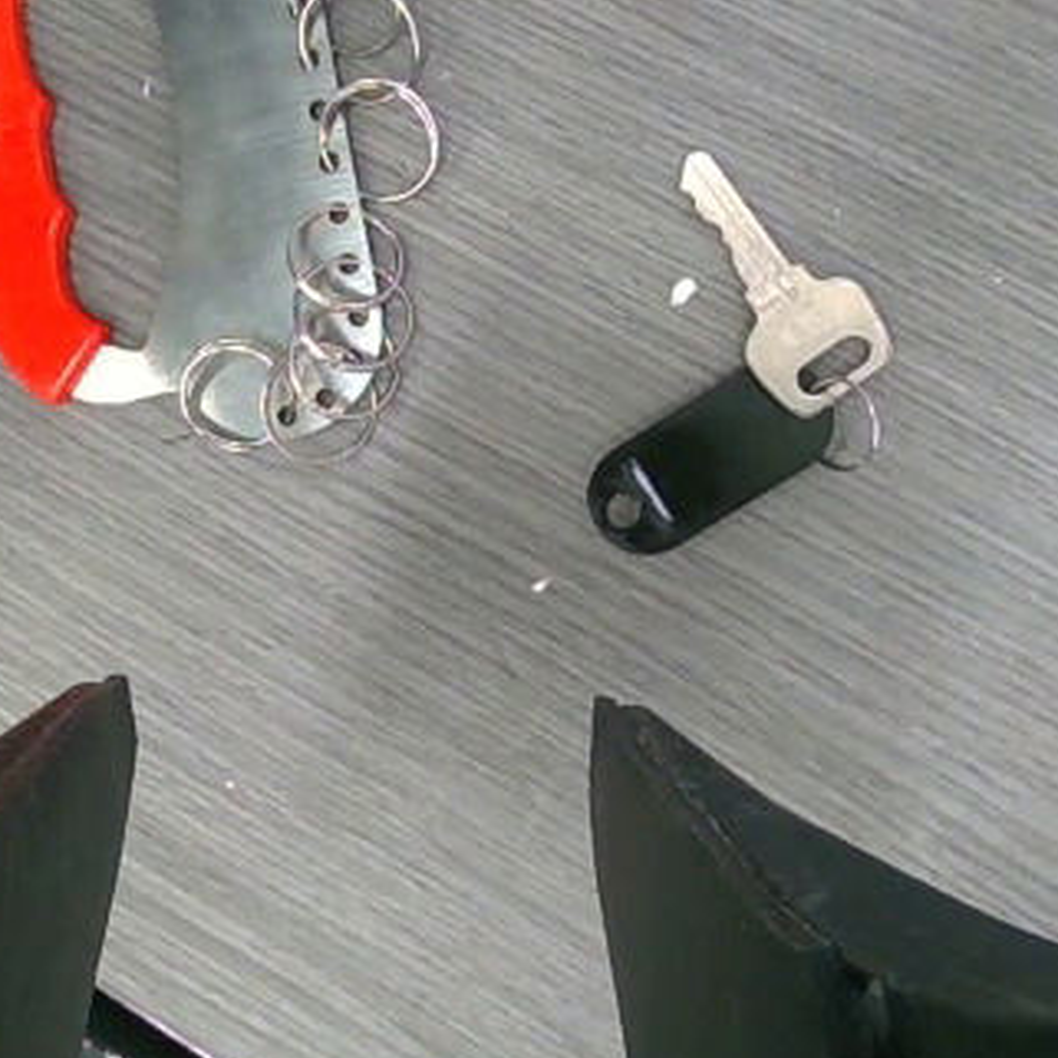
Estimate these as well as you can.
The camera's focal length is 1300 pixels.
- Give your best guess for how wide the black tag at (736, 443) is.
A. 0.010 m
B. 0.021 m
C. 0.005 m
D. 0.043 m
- B
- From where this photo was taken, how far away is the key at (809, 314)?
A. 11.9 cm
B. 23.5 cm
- B
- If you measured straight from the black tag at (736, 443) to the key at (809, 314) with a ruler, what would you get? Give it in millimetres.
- 27 mm.
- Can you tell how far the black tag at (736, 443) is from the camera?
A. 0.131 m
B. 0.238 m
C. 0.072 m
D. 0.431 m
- B
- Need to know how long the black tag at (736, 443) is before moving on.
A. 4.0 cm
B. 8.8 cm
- A
